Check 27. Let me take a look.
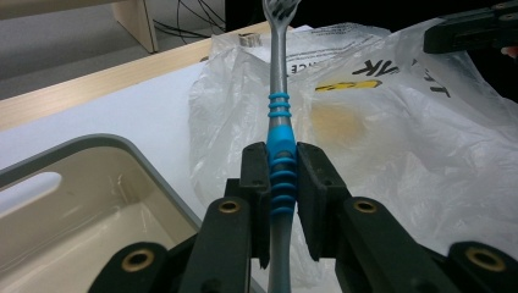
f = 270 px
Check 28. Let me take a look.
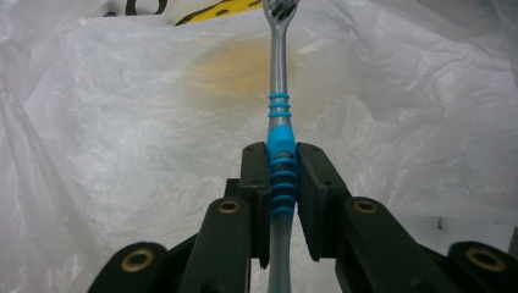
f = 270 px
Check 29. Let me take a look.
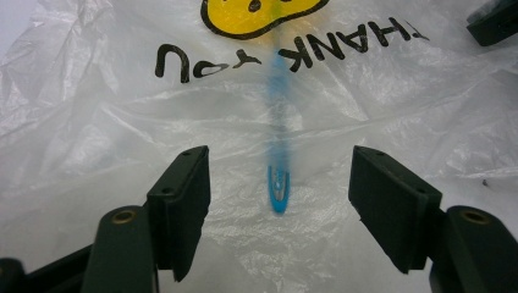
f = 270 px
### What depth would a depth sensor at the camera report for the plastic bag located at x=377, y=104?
19.9 centimeters

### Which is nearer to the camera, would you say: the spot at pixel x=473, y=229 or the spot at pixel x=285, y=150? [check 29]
the spot at pixel x=473, y=229

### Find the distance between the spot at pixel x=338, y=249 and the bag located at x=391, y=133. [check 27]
35.2 centimeters

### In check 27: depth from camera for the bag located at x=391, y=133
38.0 centimeters

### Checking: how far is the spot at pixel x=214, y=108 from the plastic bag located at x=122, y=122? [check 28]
8.1 centimeters

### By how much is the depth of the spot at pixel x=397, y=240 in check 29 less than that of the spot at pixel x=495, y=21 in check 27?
12.6 centimeters

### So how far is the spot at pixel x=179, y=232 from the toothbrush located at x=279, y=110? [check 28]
12.2 centimeters

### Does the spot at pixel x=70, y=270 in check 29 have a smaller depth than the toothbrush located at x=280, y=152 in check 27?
yes

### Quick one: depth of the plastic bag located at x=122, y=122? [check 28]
23.3 centimeters

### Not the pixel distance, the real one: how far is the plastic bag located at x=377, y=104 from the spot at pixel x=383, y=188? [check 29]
13.5 centimeters

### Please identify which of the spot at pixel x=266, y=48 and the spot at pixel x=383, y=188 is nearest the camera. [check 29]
the spot at pixel x=383, y=188

